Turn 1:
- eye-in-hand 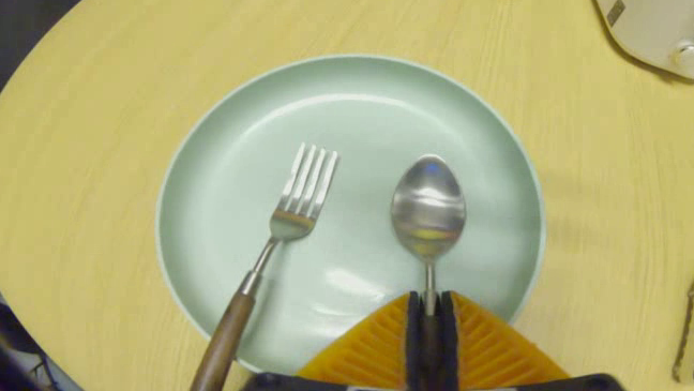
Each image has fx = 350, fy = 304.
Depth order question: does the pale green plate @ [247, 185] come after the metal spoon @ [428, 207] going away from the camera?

Yes.

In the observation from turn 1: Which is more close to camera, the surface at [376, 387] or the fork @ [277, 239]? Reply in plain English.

I'd say the surface at [376, 387].

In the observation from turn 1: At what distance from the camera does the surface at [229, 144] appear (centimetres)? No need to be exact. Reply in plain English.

The camera is 20cm from the surface at [229, 144].

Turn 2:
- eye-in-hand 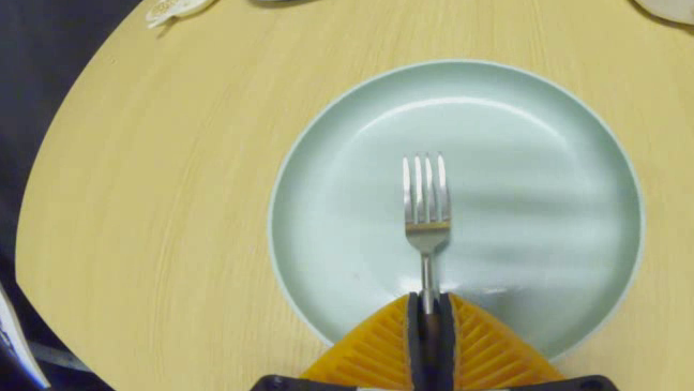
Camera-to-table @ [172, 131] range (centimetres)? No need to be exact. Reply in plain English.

Close to 28cm.

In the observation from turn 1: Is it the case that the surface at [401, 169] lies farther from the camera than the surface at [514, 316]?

Yes.

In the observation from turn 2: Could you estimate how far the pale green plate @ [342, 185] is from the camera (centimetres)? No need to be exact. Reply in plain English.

About 21cm from the camera.

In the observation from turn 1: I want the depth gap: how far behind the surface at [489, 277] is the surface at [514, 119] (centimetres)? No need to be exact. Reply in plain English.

5cm behind.

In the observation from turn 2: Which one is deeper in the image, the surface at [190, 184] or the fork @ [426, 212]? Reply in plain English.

That's the surface at [190, 184].

